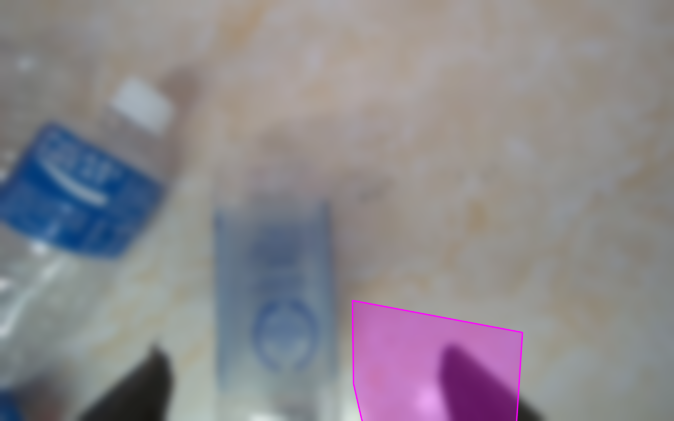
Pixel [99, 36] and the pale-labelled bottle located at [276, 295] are 23 centimeters apart.
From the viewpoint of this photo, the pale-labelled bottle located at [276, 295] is 12 centimeters away.
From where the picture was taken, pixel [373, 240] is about 18 centimeters away.
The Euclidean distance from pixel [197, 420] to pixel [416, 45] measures 27 centimeters.
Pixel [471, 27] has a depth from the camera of 21 centimeters.
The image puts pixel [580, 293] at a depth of 19 centimeters.
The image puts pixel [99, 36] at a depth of 19 centimeters.
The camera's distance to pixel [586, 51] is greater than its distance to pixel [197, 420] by 5 centimeters.
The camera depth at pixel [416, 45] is 20 centimeters.
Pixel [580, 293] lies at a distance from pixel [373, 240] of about 13 centimeters.
